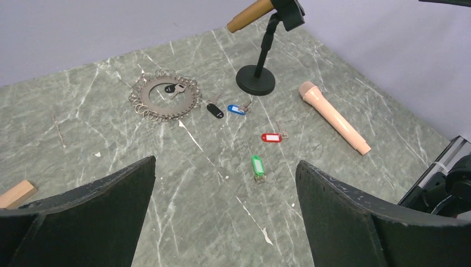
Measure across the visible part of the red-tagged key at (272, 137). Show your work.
True size ≈ 4.8 cm
Edge pixels: (261, 137), (281, 137)
Size in pixels = 281 - 261 = 20 px
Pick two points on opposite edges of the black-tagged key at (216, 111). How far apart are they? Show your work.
True size ≈ 4.8 cm
Edge pixels: (208, 104), (222, 117)
Size in pixels = √((222 - 208)² + (117 - 104)²) = 19 px
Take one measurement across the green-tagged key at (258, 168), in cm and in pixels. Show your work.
True size ≈ 6.0 cm
Edge pixels: (257, 155), (260, 183)
Size in pixels = √((260 - 257)² + (183 - 155)²) = 28 px
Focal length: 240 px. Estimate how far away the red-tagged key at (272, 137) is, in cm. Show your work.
Distance from the camera = focal length × true size / size in pixels = 240 × 4.8 / 20 = 57.6 cm
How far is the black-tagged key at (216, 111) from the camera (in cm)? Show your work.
Distance from the camera = focal length × true size / size in pixels = 240 × 4.8 / 19 = 60.6 cm
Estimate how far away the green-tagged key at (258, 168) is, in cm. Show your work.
Distance from the camera = focal length × true size / size in pixels = 240 × 6.0 / 28 = 51.4 cm
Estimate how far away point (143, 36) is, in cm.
65.9
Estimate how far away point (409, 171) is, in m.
0.576
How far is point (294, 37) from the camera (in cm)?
84.0
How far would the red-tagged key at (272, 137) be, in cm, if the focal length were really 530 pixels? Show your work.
Distance from the camera = focal length × true size / size in pixels = 530 × 4.8 / 20 = 127.2 cm
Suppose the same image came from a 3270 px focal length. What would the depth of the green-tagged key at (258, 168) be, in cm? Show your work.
Distance from the camera = focal length × true size / size in pixels = 3270 × 6.0 / 28 = 700.7 cm
